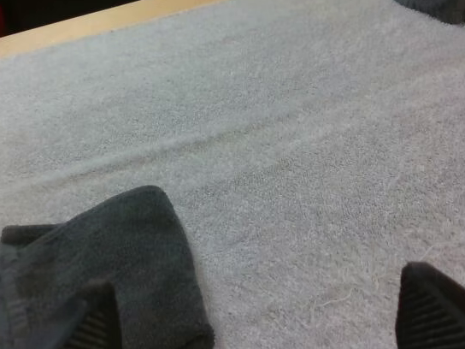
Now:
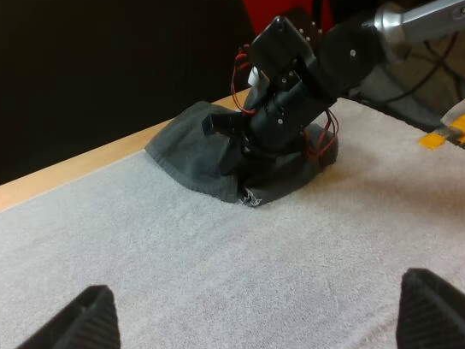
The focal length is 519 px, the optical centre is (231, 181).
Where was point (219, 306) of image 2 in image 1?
[419, 128]
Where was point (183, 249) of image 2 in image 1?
[385, 65]
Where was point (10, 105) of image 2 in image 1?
out of view
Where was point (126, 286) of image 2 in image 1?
[315, 92]
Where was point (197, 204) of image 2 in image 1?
[411, 22]
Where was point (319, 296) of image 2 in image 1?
out of view
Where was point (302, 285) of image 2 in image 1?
out of view
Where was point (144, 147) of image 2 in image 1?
out of view
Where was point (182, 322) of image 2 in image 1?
[372, 136]
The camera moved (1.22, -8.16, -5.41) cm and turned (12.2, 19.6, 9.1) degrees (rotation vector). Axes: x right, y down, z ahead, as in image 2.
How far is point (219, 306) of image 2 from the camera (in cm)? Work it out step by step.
Same point in image 1: (419, 128)
Lens distortion: small
Without the rotation = (419, 128) rotated by (-12.2, -19.6, -9.1) degrees = (232, 226)
Parallax in y = 226 − 306 = -80 px
Pixels from centre = 226 − 181 = 45 px
Depth = (focal length × move down − pixels from centre × move ahead) ÷ parallax = (519 × (-8.16) − 45 × (-5.41)) ÷ (-80) = (-4235.04 − (-243.45)) ÷ (-80) = -3991.59 ÷ (-80) = 49.9 cm
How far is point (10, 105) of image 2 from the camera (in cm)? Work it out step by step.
Same point in image 1: out of view, so can't triangulate
Estimated depth ≈ 75.6 cm
